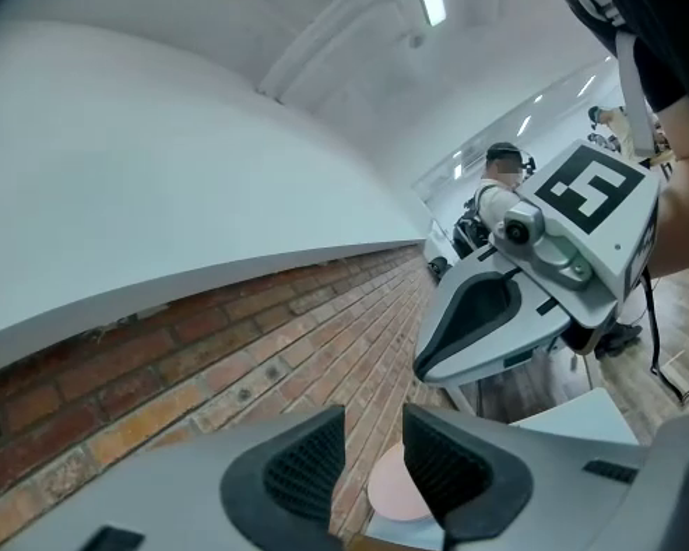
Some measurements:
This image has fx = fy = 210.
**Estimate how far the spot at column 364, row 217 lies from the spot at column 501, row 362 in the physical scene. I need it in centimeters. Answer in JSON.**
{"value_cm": 121}

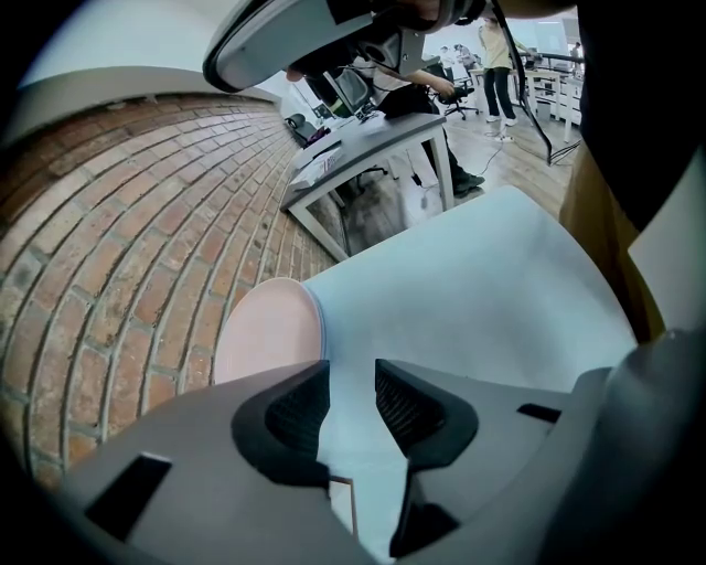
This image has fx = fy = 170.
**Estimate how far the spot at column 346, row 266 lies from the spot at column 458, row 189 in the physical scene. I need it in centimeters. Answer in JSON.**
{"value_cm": 146}

